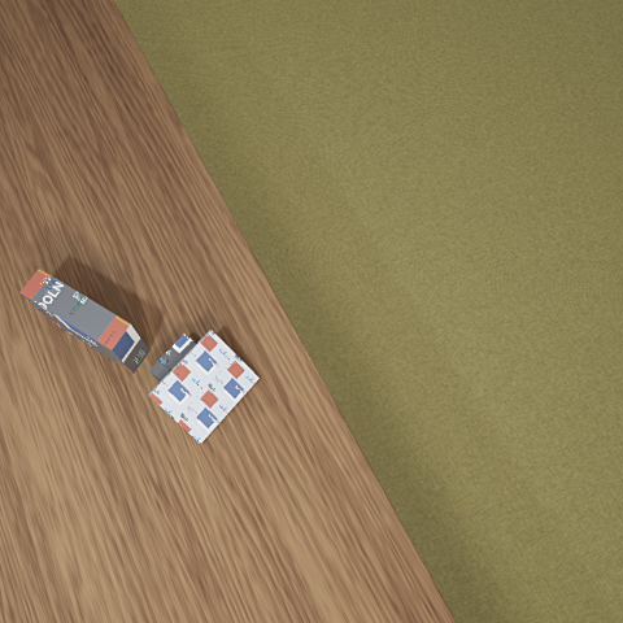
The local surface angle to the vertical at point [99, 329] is 90 deg.
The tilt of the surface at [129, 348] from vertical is 0 deg.
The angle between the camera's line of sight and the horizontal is 69 deg.
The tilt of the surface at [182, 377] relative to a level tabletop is 27 deg.
